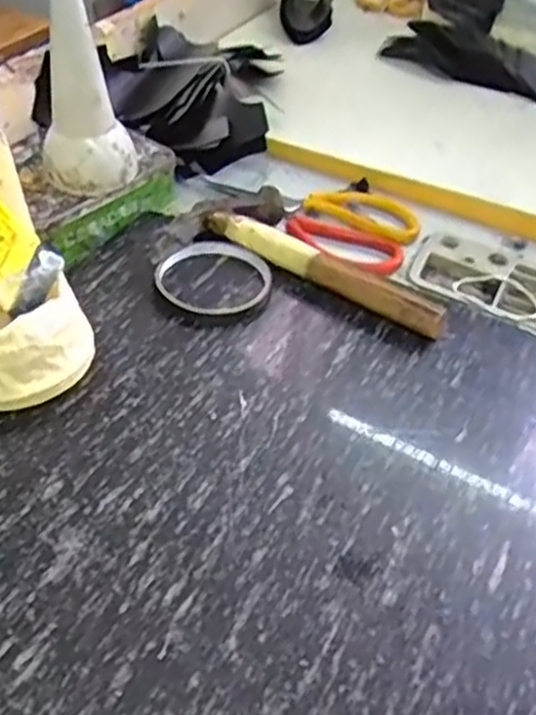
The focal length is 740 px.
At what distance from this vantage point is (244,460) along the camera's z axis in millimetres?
414

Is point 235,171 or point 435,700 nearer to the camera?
point 435,700

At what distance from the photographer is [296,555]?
37.6 centimetres

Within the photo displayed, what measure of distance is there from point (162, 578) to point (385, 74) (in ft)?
2.40

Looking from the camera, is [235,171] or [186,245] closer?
[186,245]

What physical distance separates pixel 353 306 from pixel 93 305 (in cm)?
18.1

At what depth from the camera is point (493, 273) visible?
1.985 feet

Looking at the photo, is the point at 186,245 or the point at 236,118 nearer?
the point at 186,245

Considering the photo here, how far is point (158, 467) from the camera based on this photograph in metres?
0.41

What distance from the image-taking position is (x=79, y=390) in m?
0.44

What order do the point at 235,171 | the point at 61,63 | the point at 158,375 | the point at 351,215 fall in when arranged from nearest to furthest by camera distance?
the point at 158,375, the point at 61,63, the point at 351,215, the point at 235,171

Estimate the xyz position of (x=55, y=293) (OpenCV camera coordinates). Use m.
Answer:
(-0.121, -0.037, 0.421)

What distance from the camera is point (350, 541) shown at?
383mm

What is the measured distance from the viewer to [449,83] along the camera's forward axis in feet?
2.70

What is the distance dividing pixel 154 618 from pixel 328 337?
221 millimetres

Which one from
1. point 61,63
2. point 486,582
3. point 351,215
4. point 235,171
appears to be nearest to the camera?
point 486,582

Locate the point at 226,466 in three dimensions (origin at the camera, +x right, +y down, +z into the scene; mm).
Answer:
(-23, 60, 410)

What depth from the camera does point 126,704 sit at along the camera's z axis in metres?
0.32

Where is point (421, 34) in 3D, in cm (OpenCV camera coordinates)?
(19.8, -41.7, 92.1)

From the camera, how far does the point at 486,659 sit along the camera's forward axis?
34.5cm

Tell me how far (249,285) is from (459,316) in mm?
154

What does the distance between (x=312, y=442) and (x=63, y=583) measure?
15.2cm

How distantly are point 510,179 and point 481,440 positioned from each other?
597mm
